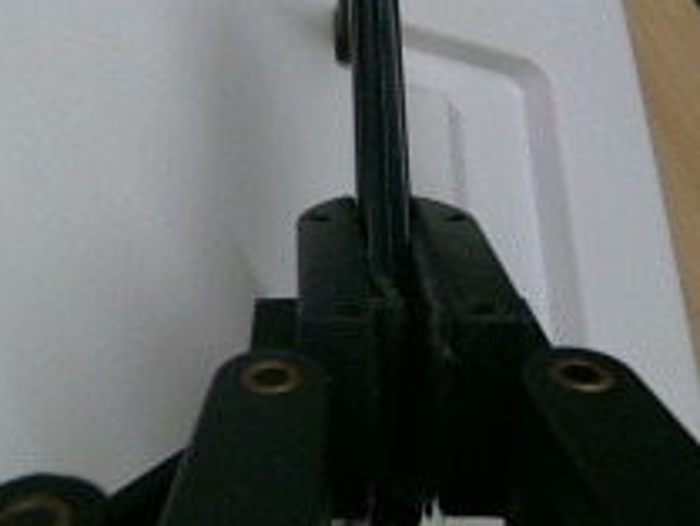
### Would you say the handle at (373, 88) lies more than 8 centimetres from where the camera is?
Yes.

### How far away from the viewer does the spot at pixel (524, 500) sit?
I'd say 7.6 centimetres.

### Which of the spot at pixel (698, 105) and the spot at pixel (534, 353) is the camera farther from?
That would be the spot at pixel (698, 105).

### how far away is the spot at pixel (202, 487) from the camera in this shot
Estimated at 5.8 centimetres.

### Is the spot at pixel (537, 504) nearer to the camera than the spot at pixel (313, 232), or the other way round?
The spot at pixel (537, 504) is the nearer one.

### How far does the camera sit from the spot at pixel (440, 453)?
Looks like 8.0 centimetres.

